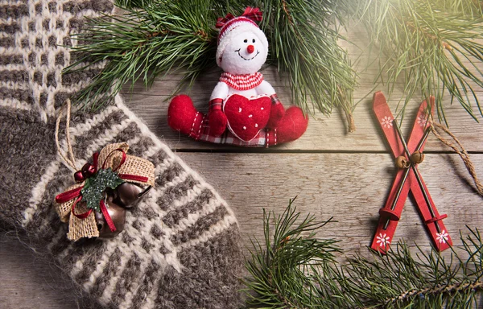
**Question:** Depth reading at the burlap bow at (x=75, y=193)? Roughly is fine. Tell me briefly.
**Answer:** 37 cm from the camera.

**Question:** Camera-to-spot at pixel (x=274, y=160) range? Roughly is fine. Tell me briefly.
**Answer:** About 44 cm.

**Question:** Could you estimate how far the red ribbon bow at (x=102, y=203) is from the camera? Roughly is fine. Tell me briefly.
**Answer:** About 37 cm from the camera.

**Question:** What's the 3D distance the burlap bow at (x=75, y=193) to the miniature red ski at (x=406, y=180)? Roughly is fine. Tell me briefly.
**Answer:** About 26 cm, straight-line.

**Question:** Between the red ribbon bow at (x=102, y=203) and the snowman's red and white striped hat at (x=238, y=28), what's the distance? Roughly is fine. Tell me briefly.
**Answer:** Somewhere around 16 cm.

